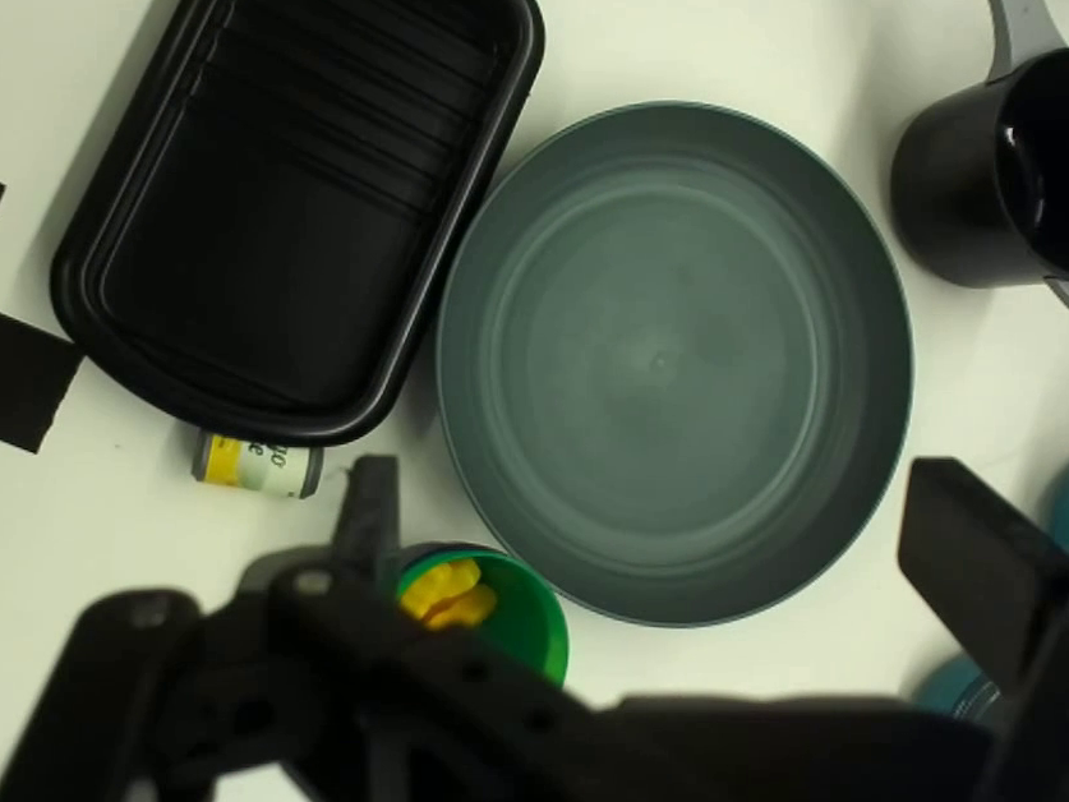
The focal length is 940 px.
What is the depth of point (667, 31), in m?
0.49
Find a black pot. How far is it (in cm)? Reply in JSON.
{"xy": [1036, 166], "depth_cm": 54.1}
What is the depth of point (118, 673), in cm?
9.8
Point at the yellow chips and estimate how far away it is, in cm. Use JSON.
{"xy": [446, 591], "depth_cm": 38.9}
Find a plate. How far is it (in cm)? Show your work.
Location: (662, 353)
Opposite edges: (673, 101), (673, 627)
Span in pixels = 627 − 101 = 526 px
Actual span ≈ 25.6 cm
Depth = focal length × actual span ÷ span in pixels = 940 × 25.6 ÷ 526 = 45.7 cm
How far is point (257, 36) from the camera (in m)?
0.43
